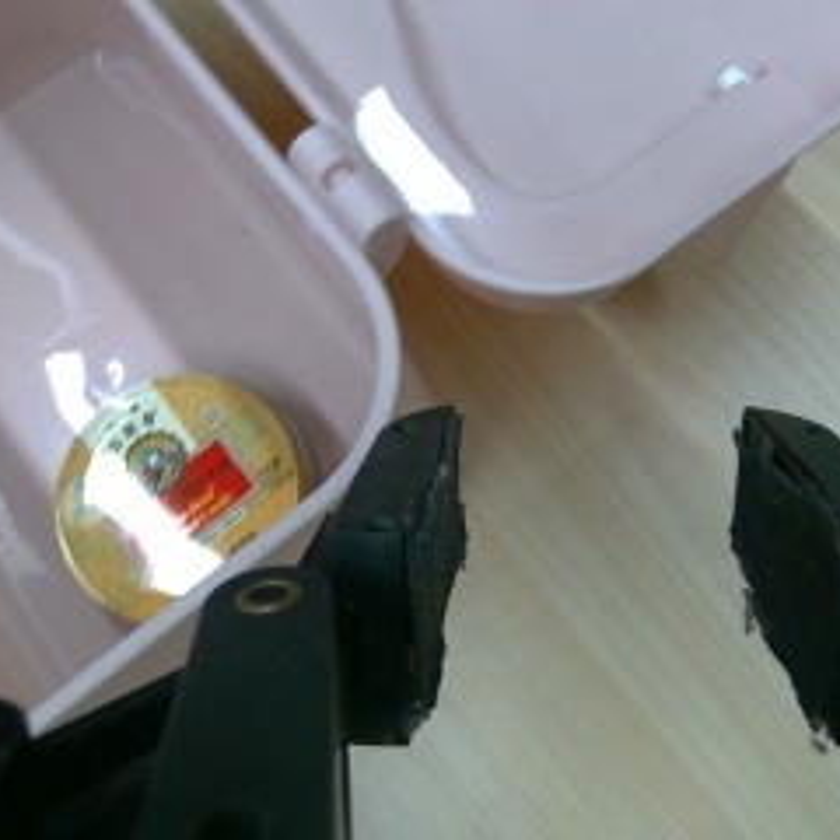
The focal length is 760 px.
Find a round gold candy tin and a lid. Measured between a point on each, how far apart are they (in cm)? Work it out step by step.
Round gold candy tin: pixel (183, 467), depth ≈ 21.1 cm
Lid: pixel (568, 127), depth ≈ 15.4 cm
Difference across the image ≈ 12.7 cm
Depth difference = 21.1 - 15.4 = 5.7 cm
Distance = √(difference across the image² + depth difference²) = √(12.7² + 5.7²) = 13.9 cm
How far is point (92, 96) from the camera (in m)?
0.256
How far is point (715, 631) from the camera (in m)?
0.225
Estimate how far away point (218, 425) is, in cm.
21.4
